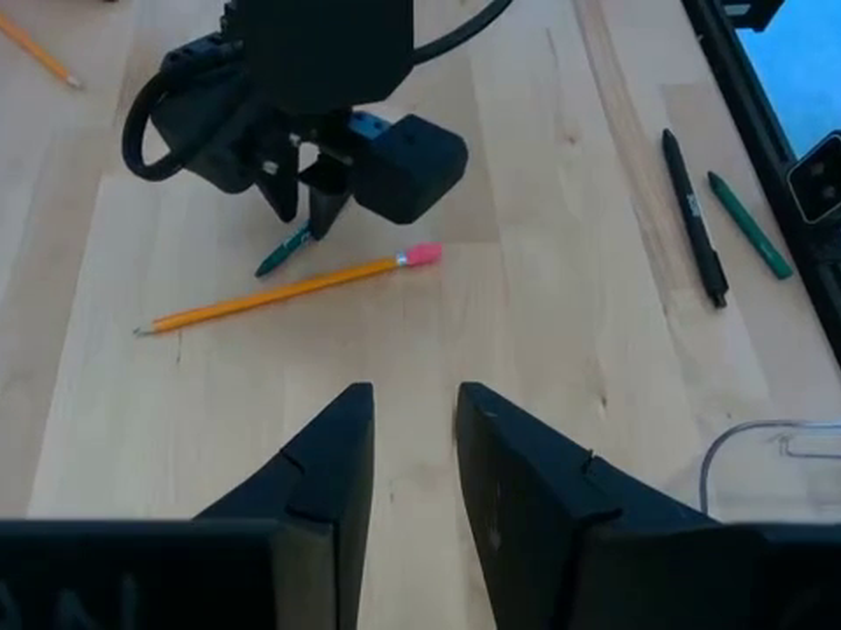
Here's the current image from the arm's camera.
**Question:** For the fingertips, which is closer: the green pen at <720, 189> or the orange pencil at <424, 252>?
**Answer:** the orange pencil

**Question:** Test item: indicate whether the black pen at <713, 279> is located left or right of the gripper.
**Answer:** right

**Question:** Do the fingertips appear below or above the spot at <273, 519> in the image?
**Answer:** above

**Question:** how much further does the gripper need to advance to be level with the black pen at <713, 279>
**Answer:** 248 mm

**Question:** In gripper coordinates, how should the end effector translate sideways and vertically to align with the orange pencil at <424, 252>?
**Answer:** right by 30 mm; down by 29 mm

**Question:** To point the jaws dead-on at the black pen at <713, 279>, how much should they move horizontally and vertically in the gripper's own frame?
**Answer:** right by 211 mm; down by 41 mm

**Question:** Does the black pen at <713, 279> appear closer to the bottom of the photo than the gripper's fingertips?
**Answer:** no

